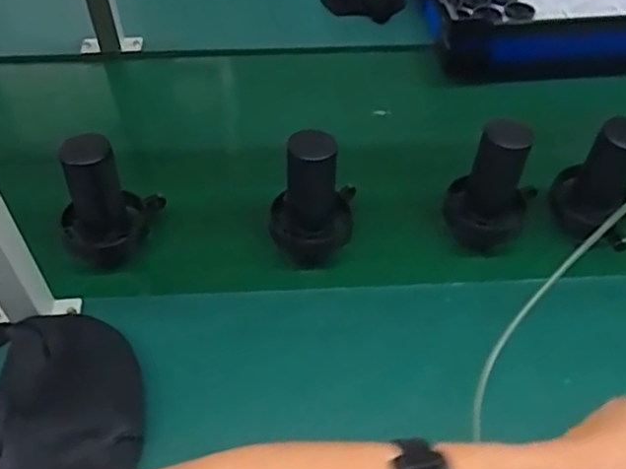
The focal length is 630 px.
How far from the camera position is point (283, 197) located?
76.2 centimetres

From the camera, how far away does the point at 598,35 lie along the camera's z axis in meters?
1.05

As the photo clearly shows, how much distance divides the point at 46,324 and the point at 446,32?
0.73m

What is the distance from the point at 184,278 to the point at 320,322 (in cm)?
18.4

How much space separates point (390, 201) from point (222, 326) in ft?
1.04

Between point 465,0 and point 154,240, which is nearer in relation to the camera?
point 154,240

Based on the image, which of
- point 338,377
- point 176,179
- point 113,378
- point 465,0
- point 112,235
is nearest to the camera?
point 113,378

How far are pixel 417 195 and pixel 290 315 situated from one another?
296 mm

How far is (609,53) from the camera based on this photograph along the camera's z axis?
1069 millimetres

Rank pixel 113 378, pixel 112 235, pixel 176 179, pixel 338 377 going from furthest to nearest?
1. pixel 176 179
2. pixel 112 235
3. pixel 338 377
4. pixel 113 378

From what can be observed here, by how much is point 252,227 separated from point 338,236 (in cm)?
13.4

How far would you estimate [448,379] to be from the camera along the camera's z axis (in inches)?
26.38

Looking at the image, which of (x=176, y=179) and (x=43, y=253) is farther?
(x=176, y=179)

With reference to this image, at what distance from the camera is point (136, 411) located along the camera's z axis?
60.3 cm

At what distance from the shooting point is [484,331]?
2.262 ft

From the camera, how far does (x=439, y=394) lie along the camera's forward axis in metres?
0.66

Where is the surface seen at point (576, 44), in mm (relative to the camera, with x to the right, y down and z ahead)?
(448, -323, 1057)

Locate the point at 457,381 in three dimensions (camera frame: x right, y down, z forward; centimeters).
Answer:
(15.1, 15.3, 66.7)

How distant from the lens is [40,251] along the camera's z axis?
709 mm

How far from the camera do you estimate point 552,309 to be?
73.9 cm

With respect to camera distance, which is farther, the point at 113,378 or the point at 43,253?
the point at 43,253

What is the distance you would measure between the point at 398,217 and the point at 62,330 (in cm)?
45.7

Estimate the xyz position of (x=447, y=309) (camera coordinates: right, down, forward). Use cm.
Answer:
(15.0, 8.4, 71.0)
